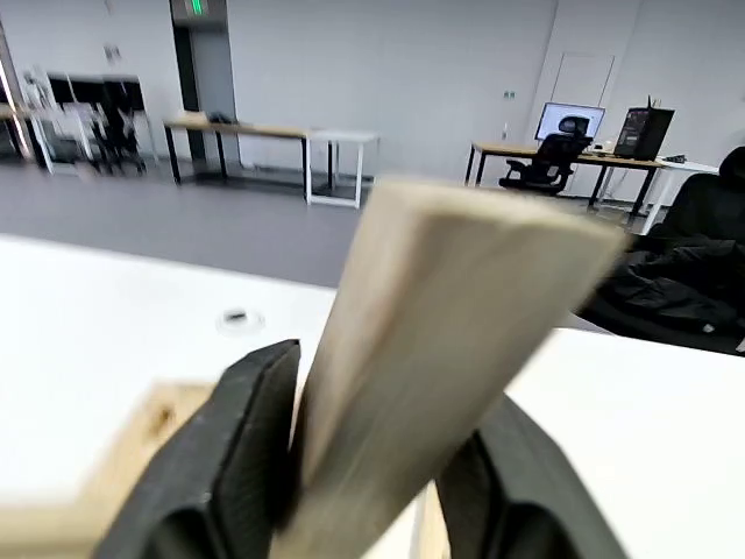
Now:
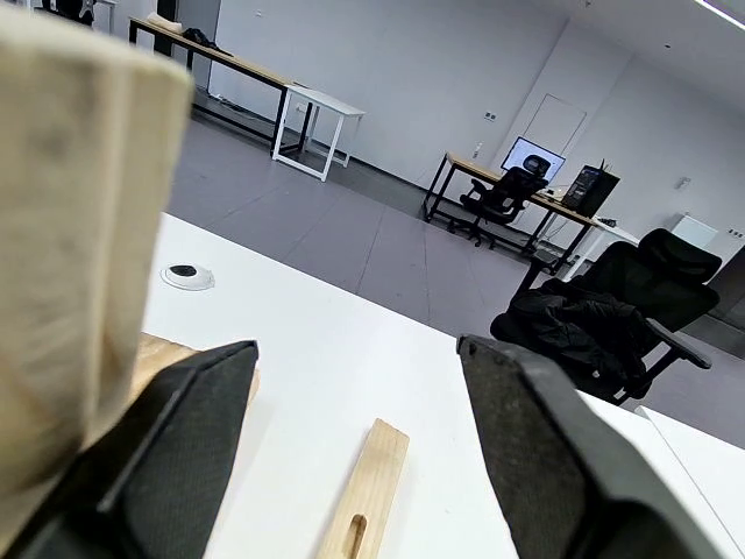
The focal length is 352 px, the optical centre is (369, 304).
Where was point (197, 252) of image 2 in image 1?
[245, 300]
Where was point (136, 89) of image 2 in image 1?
moved
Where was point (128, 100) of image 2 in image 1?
moved
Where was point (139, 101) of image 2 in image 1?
moved
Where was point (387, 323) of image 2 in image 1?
hidden
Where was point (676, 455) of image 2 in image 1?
out of view
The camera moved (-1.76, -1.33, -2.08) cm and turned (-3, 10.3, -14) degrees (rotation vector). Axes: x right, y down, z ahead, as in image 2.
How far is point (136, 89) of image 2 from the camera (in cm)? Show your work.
Same point in image 1: it moved, so can't triangulate
Depth by eye ≈ 4.9 cm
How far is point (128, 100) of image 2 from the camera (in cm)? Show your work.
Same point in image 1: it moved, so can't triangulate
Depth by eye ≈ 4.8 cm
